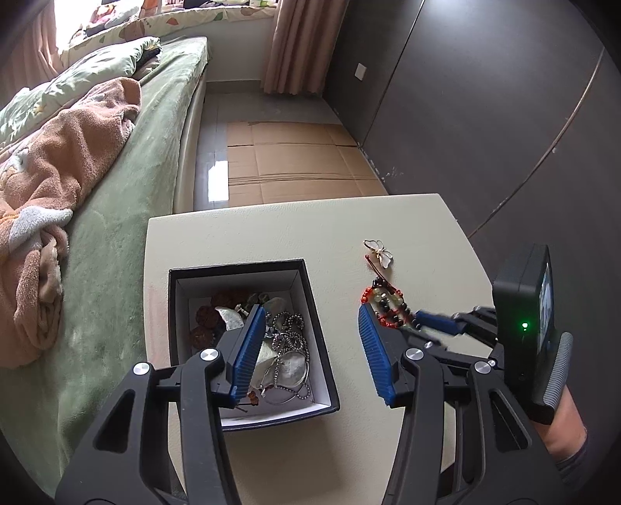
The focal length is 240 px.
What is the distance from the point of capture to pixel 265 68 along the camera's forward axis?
3.786 ft

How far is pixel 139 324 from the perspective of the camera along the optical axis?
7.03 inches

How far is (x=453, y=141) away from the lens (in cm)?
64.4

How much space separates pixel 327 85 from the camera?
139.8 cm

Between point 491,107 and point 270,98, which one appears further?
point 270,98

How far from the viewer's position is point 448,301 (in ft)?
0.857

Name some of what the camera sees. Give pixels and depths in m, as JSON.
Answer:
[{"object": "black box", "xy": [311, 307], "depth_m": 0.169}]

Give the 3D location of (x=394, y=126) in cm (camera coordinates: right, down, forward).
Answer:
(37.1, -54.3, 91.2)

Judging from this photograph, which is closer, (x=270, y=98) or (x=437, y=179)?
(x=437, y=179)

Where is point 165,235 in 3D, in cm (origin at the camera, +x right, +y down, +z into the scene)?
(-15.8, -1.5, 22.6)

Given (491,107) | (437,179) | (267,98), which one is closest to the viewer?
(491,107)

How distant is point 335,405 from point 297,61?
63.13 inches

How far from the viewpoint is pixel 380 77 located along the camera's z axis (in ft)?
2.943

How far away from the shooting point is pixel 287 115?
1.249 m

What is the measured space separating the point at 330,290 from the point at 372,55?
1.262m

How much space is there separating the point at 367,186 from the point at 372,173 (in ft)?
0.382

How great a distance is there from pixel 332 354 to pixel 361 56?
1413 millimetres

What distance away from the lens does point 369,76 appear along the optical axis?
0.971 m
